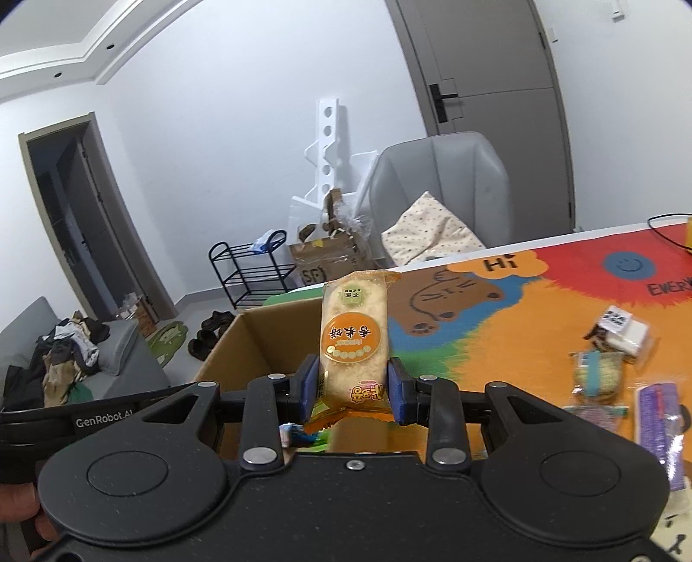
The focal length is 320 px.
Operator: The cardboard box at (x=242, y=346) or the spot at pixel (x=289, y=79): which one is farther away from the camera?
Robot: spot at pixel (x=289, y=79)
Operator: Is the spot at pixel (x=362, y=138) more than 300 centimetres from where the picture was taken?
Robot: Nope
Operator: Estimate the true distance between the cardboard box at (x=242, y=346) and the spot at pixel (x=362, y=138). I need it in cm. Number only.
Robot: 173.7
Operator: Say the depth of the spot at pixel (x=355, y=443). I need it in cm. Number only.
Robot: 18.9
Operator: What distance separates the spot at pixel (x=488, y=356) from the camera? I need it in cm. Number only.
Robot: 32.8
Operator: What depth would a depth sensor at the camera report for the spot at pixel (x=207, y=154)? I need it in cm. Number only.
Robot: 200.9
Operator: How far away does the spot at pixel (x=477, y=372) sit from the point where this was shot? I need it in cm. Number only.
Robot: 31.5
